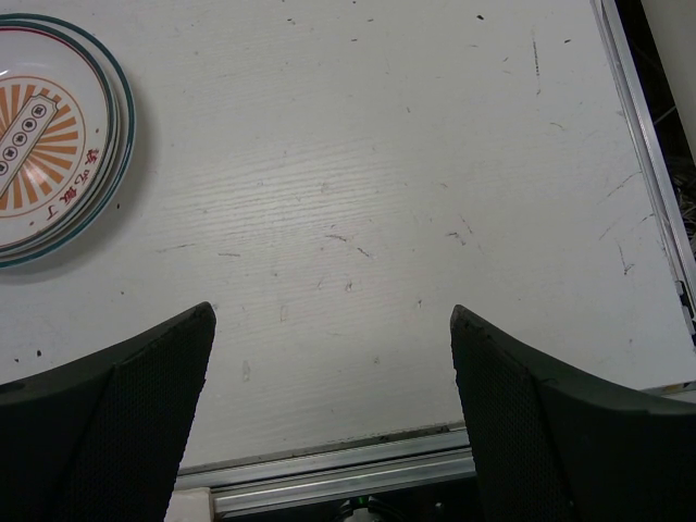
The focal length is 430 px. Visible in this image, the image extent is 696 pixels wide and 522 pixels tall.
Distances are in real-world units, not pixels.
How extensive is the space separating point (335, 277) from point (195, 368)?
18.1 centimetres

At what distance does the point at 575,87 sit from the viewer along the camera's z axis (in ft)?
1.053

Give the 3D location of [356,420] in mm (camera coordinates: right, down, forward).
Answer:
(5, 105, 291)

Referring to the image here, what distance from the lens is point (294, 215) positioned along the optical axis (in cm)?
31.4

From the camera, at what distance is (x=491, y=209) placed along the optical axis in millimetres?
309

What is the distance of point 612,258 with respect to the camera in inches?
11.85

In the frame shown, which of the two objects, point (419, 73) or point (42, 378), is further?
point (419, 73)

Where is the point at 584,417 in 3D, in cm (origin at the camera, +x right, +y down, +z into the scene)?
(3.7, 2.3, 6.5)

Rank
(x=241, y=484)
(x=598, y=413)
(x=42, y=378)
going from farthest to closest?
(x=241, y=484) > (x=42, y=378) > (x=598, y=413)

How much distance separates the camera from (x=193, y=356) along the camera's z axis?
129 millimetres

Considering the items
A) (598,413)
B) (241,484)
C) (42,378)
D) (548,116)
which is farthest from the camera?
(548,116)

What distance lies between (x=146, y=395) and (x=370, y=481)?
22.8 centimetres

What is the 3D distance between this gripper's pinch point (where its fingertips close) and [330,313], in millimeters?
154

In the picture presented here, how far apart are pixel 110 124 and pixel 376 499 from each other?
0.319 meters

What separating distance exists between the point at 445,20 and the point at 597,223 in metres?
0.196

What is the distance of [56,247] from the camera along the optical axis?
0.297m

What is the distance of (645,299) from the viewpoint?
0.296m

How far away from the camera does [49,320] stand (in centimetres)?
30.9

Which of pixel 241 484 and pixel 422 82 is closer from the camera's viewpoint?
pixel 241 484

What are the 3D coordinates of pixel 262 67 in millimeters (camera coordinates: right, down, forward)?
(-67, -157, 333)

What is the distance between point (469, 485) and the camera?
27.9cm

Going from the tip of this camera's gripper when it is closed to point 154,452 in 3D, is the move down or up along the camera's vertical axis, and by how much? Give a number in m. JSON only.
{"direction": "down", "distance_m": 0.029}

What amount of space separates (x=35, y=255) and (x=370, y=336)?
9.55 inches

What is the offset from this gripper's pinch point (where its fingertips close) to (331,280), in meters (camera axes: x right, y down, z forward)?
(-0.006, -0.008, 0.157)

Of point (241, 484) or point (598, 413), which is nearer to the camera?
point (598, 413)

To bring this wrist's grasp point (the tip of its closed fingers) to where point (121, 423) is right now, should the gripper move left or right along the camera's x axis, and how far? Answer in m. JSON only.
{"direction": "left", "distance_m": 0.041}

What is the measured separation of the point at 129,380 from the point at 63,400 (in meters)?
0.021
